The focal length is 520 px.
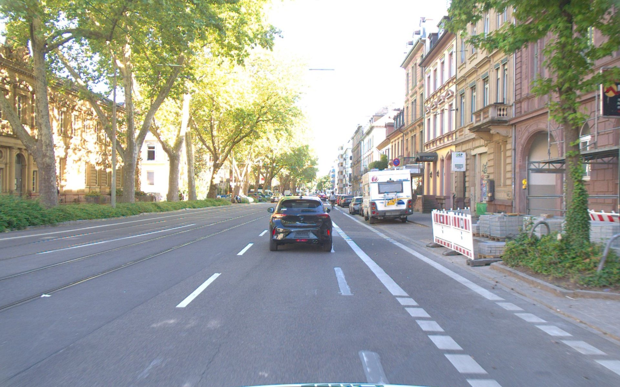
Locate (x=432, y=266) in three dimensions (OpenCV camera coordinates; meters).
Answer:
(2.64, 1.63, 11.71)

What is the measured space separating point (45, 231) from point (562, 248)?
18.9 meters

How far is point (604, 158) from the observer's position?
50.2ft

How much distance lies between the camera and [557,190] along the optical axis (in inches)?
782

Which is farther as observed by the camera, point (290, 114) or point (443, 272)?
point (290, 114)

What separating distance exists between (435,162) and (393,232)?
68.6ft

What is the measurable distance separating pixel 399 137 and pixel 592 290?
52.3 metres

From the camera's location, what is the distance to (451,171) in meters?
37.8

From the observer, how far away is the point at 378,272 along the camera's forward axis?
33.7 ft

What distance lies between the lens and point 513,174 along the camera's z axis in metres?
24.4

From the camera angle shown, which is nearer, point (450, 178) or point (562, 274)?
point (562, 274)

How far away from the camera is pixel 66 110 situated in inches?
1886

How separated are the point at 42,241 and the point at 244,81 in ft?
128

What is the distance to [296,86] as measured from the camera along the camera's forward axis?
58902 mm

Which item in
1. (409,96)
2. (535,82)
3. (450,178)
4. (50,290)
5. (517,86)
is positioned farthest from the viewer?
(409,96)

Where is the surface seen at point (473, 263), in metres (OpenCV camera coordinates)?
(3.59, 1.59, 11.84)

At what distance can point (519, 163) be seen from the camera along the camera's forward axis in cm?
2381

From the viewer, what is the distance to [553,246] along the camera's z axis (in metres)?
9.71

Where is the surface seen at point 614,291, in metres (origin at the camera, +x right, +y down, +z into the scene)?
(4.50, 1.45, 7.82)

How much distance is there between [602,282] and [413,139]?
1724 inches

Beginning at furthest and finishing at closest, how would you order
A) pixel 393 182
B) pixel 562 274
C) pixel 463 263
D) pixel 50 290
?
1. pixel 393 182
2. pixel 463 263
3. pixel 562 274
4. pixel 50 290

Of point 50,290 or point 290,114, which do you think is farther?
point 290,114

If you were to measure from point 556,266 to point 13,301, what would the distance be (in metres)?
8.76
